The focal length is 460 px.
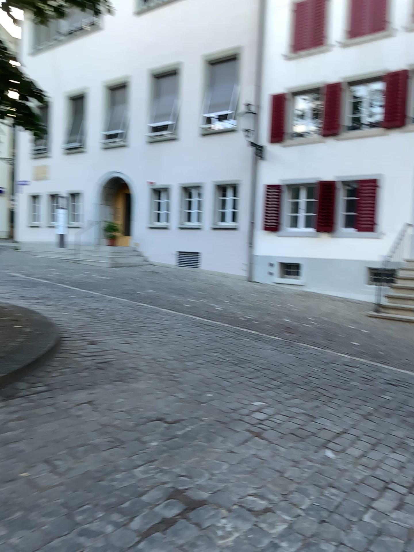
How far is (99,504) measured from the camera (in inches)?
88.3

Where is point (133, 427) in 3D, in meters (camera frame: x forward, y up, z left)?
(3.20, -1.09, 0.50)

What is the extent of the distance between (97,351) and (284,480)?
2.79 m

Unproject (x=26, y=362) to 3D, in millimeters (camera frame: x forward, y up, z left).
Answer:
(4105, -822, 1606)

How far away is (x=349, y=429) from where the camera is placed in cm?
367

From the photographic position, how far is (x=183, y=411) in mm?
3607

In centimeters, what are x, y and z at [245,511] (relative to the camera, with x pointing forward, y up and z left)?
(233, -122, -20)

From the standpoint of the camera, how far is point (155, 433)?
3146mm

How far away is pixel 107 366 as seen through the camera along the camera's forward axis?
4.48 m

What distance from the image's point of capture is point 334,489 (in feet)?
8.69

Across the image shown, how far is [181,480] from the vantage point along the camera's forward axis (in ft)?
8.41

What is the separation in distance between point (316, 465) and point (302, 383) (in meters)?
1.92

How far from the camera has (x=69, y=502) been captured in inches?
87.8

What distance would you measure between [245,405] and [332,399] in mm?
998

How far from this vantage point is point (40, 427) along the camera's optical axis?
9.90 ft
